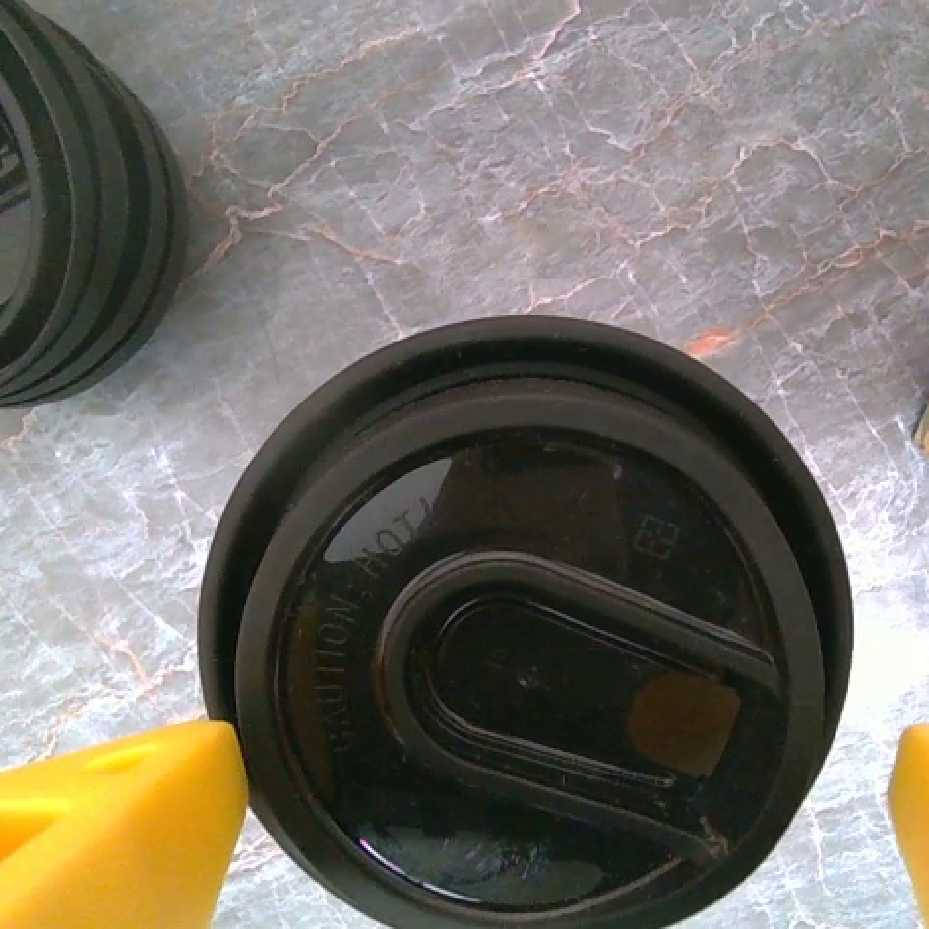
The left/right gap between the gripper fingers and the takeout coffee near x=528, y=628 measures 0.2 inches to the left.
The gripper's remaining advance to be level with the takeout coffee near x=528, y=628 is 0.3 inches.
